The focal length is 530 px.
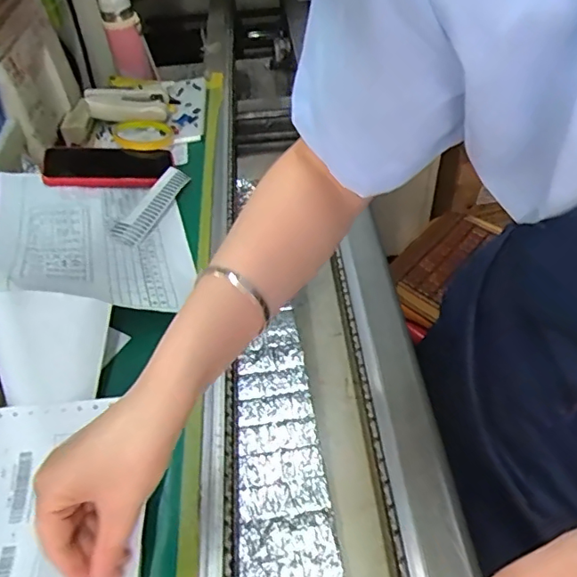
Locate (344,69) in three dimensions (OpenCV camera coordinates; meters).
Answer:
(0.028, -0.112, 0.273)

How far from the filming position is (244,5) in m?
1.462

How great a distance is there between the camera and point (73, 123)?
0.918 metres

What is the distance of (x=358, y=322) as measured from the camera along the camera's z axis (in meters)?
0.530

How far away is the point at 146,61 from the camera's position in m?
1.026

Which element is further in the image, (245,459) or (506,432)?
(245,459)

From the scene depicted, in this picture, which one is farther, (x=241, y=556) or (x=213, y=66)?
(x=213, y=66)

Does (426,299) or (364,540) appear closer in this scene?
(364,540)

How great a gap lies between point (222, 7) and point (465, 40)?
1.151 meters

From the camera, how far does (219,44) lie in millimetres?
1026

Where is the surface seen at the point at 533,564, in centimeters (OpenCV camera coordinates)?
(8.5, 9.6, 18.5)

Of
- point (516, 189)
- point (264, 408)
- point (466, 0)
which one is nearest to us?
point (466, 0)

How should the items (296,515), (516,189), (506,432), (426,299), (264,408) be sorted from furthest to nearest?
(426,299) > (264,408) > (296,515) > (506,432) > (516,189)

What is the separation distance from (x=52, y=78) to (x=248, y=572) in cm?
81.1

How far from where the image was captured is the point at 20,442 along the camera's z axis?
42.0 centimetres

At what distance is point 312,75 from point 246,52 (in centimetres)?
115.6

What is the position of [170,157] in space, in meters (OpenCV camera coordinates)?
(-0.165, -0.183, 0.746)

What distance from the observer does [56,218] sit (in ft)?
2.039

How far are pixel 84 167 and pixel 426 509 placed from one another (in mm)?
564

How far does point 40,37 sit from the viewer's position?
0.829 m

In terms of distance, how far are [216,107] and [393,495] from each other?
25.61 inches

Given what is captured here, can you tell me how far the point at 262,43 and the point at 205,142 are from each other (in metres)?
0.756

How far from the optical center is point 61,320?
471 mm
